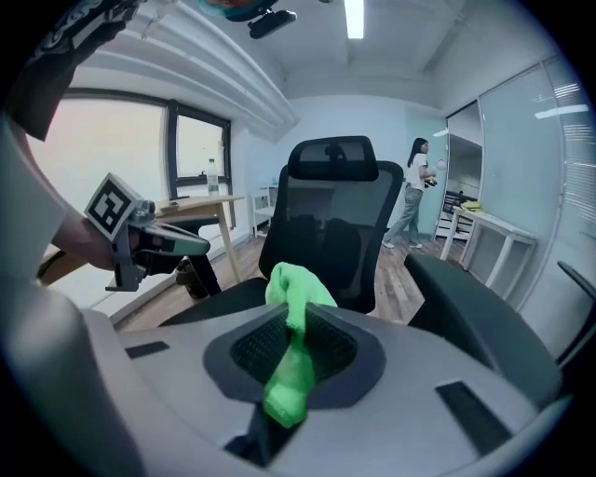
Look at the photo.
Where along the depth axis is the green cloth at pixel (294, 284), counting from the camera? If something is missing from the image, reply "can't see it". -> The range from the camera to the green cloth at pixel (294, 284) is 0.11 m.
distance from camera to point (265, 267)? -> In this image, the depth of point (265, 267) is roughly 0.61 m.
